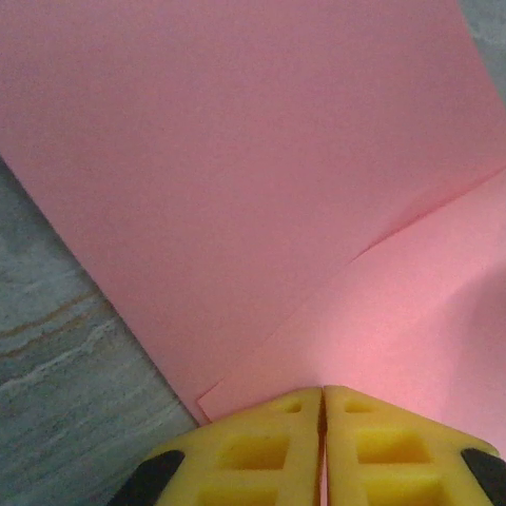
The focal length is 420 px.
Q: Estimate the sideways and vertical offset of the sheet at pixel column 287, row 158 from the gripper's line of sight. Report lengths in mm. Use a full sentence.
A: In the plane at right angles to the fingers, the tool must move to align with the sheet at pixel column 287, row 158 by 6 millimeters to the left and 54 millimeters up.
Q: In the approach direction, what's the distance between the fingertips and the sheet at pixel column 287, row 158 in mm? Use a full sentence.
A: The approach depth from the fingertips to the sheet at pixel column 287, row 158 is about 9 millimeters.
